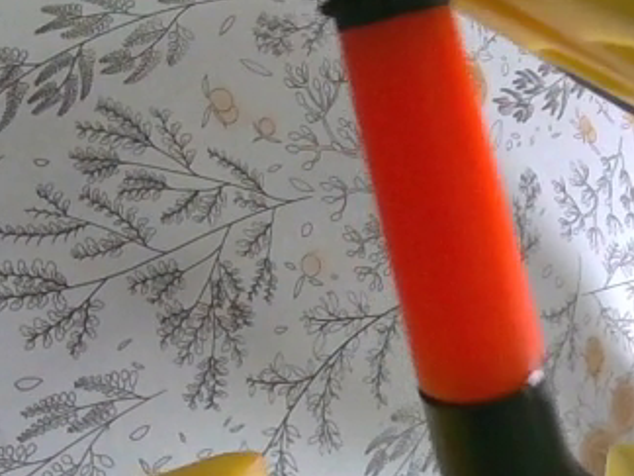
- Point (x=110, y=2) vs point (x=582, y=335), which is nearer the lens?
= point (x=110, y=2)
